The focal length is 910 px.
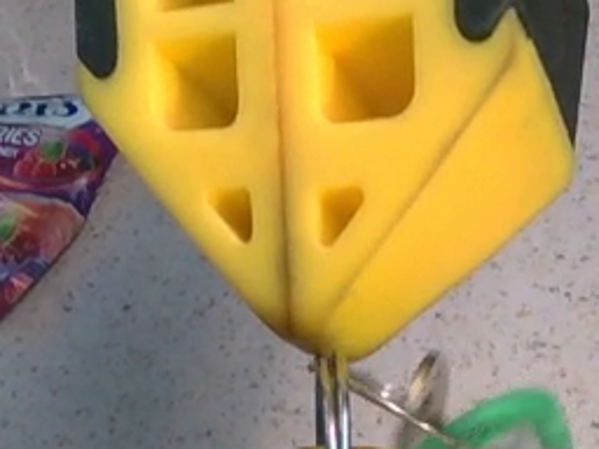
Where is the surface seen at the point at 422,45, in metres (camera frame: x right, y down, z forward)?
(0.011, -0.017, 0.084)

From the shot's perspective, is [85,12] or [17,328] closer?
[85,12]

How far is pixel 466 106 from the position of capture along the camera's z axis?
0.08 meters

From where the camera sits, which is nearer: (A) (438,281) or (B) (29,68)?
(A) (438,281)

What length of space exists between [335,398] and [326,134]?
0.03 m

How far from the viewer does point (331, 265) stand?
0.09 m

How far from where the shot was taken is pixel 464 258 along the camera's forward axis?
0.10m

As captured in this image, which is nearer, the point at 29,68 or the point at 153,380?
the point at 153,380

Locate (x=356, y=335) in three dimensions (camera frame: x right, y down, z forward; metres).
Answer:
(0.006, 0.011, 0.094)

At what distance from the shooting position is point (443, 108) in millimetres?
83

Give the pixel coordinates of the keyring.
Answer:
(333, 429)

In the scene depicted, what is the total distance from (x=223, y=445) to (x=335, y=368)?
0.28 m

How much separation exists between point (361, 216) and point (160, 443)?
299 millimetres

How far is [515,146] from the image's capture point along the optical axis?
3.53 inches

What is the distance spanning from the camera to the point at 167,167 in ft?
0.32

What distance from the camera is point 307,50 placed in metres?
0.09

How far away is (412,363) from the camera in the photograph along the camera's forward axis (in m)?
0.36

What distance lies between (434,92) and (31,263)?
0.39m
